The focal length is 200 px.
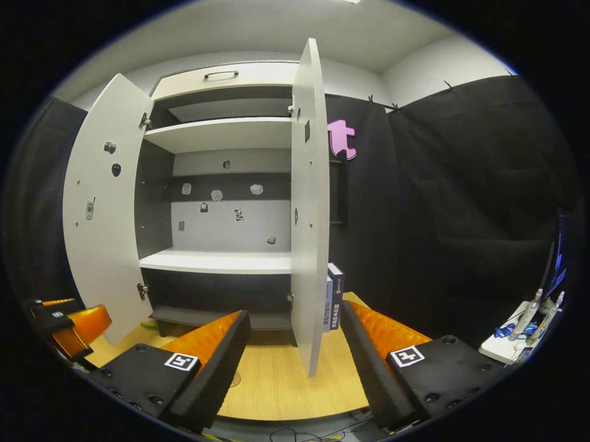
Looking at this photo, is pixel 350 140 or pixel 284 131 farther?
pixel 350 140

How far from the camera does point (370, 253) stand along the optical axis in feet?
3.515

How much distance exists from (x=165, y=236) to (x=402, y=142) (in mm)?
1445

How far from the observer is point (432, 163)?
88.4 centimetres

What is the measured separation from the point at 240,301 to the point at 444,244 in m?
1.062

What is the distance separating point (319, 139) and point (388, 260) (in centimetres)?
107.7

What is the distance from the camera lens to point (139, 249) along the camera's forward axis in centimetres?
47.7

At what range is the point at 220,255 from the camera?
0.653 metres

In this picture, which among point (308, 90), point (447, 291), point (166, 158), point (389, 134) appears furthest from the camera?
point (389, 134)

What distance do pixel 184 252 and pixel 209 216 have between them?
0.645 ft

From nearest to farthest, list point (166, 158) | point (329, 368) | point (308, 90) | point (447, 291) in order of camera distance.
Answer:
point (308, 90) < point (329, 368) < point (166, 158) < point (447, 291)

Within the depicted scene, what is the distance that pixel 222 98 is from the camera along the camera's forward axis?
52.7 centimetres

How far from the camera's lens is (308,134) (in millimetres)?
297

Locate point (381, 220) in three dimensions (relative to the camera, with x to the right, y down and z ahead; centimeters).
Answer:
(51.0, -0.8, 107.3)

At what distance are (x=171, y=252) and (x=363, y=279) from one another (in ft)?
3.337

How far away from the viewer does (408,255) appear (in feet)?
3.414

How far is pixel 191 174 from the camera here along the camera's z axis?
28.71 inches

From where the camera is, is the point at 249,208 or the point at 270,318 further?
the point at 249,208

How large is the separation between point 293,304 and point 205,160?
28.04 inches

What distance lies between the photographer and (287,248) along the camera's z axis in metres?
0.837

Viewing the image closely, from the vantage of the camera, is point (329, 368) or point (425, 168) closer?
point (329, 368)

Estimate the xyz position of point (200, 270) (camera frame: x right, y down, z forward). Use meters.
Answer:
(-0.257, 0.152, 0.477)

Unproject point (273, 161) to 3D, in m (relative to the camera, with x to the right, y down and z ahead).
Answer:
(-0.092, -0.290, 0.800)
